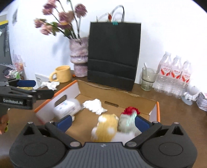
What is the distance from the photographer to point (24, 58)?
1065 millimetres

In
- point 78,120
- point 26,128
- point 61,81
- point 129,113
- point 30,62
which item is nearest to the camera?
point 26,128

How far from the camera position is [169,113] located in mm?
339

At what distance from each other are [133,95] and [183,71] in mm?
326

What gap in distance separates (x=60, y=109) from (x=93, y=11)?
1.880 feet

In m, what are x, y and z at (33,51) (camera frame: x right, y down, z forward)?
(-0.865, -0.518, 0.865)

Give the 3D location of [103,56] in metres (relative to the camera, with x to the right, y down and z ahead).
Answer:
(-0.001, -0.177, 0.449)

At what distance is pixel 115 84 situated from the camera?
0.49m

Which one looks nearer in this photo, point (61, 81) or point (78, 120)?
point (78, 120)

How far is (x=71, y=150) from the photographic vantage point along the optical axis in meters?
0.05

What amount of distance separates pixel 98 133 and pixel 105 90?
18.6cm

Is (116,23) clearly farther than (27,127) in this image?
Yes

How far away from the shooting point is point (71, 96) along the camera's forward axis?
15.16 inches

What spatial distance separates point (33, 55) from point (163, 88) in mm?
1375

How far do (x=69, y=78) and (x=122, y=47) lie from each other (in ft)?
1.14

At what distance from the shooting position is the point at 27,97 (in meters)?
0.11

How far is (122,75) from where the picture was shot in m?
0.45

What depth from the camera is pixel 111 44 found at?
1.327 feet

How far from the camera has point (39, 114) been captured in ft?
0.81

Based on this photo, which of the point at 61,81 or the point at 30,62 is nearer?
the point at 61,81

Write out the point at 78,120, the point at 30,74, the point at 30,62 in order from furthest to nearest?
the point at 30,74, the point at 30,62, the point at 78,120

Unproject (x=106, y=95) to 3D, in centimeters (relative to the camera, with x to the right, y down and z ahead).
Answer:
(1.1, 0.9, 37.0)

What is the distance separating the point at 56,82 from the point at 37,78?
893 mm
